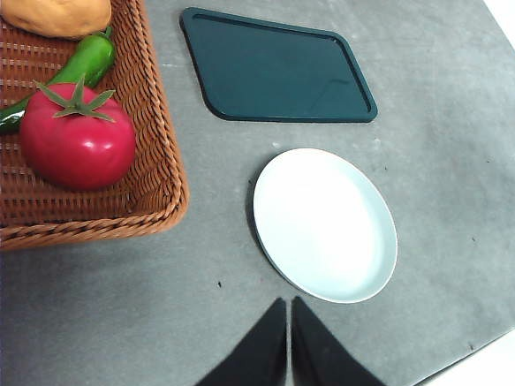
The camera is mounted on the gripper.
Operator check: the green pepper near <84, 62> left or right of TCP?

Left.

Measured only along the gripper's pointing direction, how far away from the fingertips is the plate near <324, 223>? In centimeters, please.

31.6cm.

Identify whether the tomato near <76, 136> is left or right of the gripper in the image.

Left.

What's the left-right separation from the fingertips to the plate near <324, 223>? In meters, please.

0.039m right.

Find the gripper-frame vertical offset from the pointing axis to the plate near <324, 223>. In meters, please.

0.100m down.

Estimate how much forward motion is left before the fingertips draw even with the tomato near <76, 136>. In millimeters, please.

175mm.

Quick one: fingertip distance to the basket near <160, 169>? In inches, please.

9.6in.

